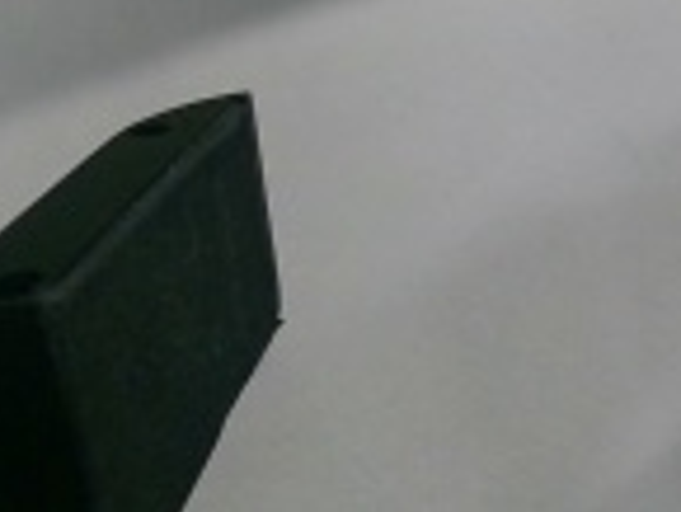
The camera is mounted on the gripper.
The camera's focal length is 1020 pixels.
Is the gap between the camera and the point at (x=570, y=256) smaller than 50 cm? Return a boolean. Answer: True
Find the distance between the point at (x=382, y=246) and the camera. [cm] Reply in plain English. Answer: Looking through the camera, the point at (x=382, y=246) is about 20.4 cm away.
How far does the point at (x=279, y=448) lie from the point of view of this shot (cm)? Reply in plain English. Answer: Looking through the camera, the point at (x=279, y=448) is about 18.5 cm away.
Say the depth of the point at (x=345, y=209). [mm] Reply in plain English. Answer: The range from the camera to the point at (x=345, y=209) is 208 mm.
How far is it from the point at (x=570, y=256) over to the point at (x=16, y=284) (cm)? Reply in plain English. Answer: The point at (x=570, y=256) and the point at (x=16, y=284) sit about 14.2 cm from each other.
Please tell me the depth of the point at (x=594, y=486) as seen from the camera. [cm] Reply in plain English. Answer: The point at (x=594, y=486) appears at a camera distance of 18.1 cm.
